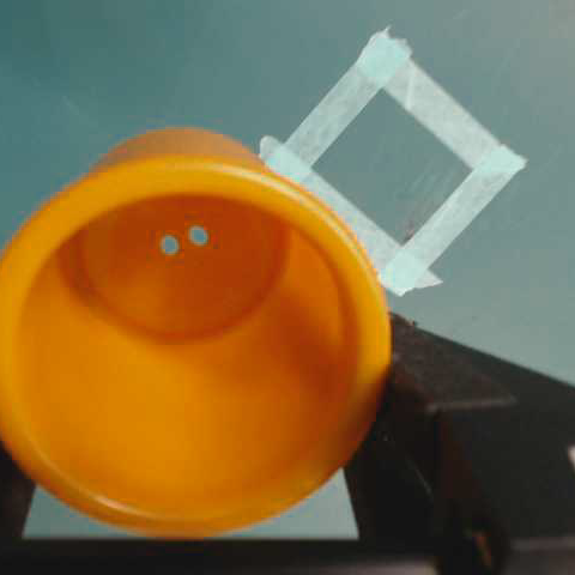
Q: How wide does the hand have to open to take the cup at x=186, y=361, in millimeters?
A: Roughly 59 mm.
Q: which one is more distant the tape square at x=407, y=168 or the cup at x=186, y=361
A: The tape square.
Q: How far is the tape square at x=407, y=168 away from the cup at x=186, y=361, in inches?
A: Roughly 5.1 in.
